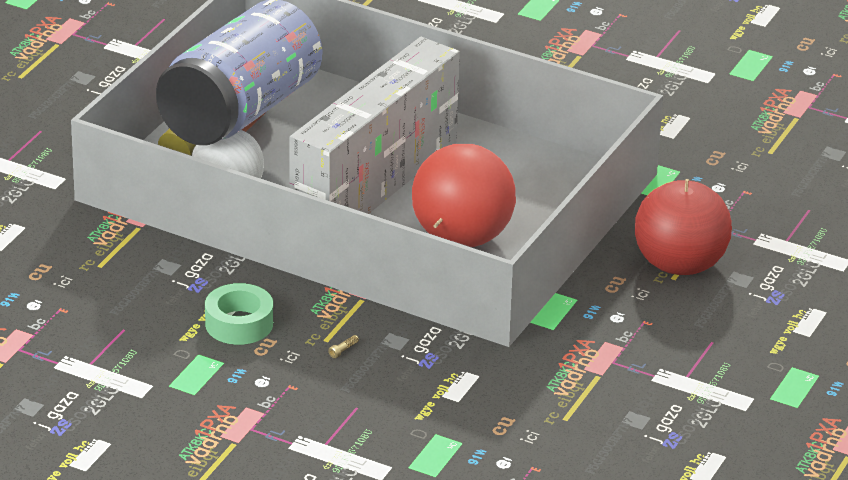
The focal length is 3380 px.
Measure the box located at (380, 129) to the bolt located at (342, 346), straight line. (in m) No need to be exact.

0.2 meters

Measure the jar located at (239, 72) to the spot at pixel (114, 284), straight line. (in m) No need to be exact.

0.2 meters

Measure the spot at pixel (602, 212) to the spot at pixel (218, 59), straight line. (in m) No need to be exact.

0.3 meters

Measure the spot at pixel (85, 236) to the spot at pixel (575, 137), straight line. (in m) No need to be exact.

0.4 meters

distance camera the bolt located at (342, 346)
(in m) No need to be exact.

2.5 meters

